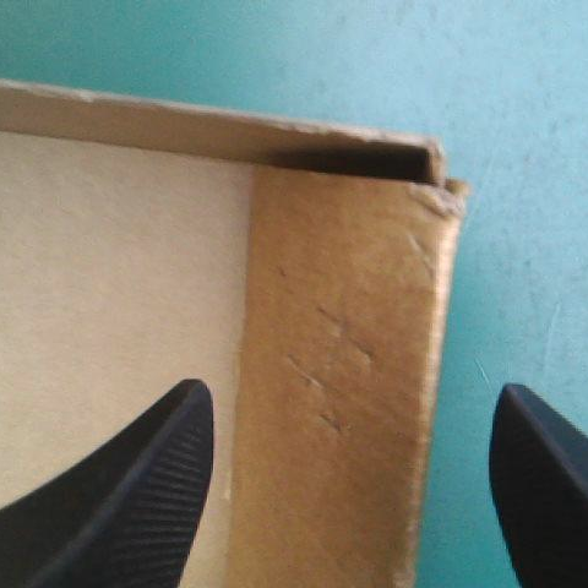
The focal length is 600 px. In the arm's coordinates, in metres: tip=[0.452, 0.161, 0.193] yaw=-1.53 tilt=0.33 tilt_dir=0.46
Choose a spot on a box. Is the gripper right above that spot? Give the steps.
Box: pixel (146, 245)
Going straight down, the gripper lands at: (386, 336)
Error right in the image ≈ -0.089 m
Error up in the image ≈ 0.032 m
Image right, in the arm's axes = (cos(yaw), sin(yaw)) = (cos(-1.53), sin(-1.53)) = (0.041, -0.999)
Image up, in the arm's axes = (-sin(yaw), cos(yaw)) = (0.999, 0.041)
Move = error right · image right + error up · image up = -0.089 · (0.041, -0.999) + 0.032 · (0.999, 0.041) = (0.028, 0.090) m
Target = tip + move = (0.452, 0.161) + (0.028, 0.090) = (0.480, 0.251) m
Distance to move = √(0.028² + 0.090²) = 0.094 m
Lined up (within 0.02 m)? 0.094 ≥ 0.02, so no
